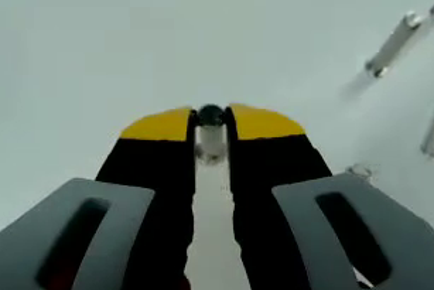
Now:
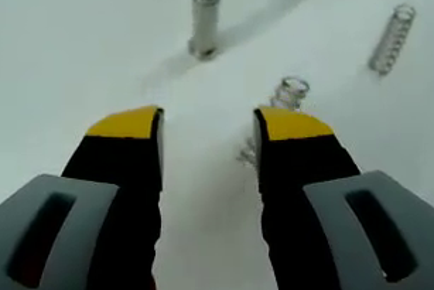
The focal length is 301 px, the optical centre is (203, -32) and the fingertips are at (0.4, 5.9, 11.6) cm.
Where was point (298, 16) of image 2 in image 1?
[362, 102]
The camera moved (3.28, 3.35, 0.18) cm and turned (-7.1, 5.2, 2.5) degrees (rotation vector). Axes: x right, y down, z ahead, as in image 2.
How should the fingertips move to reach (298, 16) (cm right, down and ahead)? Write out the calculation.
Match in image 1: (362, 102)
Lens distortion: too large to triangulate
Depth by eye ≈ 17.8 cm
Right of the camera ≈ 5.9 cm
Down from the camera ≈ 2.9 cm
From the fingertips = (right, down, depth) − fingertips = (5.9, 2.9, 17.8) − (0.4, 5.9, 11.6) = (5.5, -3.0, 6.2) cm
Would closing now pinch that exact spot? no
